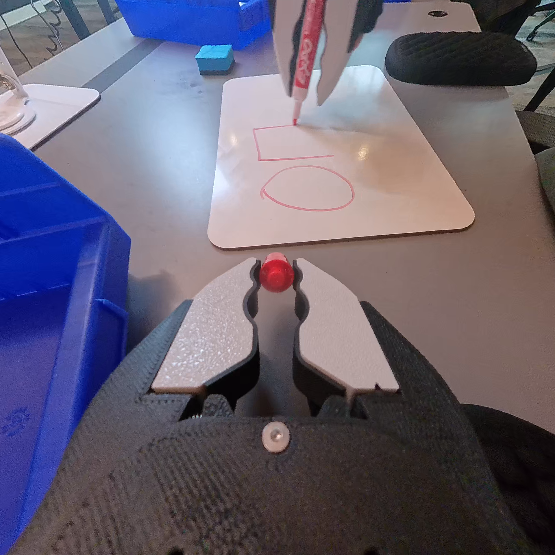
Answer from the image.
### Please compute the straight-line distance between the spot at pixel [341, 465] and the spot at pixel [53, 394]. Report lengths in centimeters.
12.5cm

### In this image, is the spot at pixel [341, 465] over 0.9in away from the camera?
yes

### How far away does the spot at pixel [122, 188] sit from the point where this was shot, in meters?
0.245m, roughly.

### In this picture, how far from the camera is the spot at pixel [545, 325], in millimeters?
Close to 154mm.

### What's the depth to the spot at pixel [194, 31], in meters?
I'd estimate 0.420m.

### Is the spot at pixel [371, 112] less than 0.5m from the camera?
yes

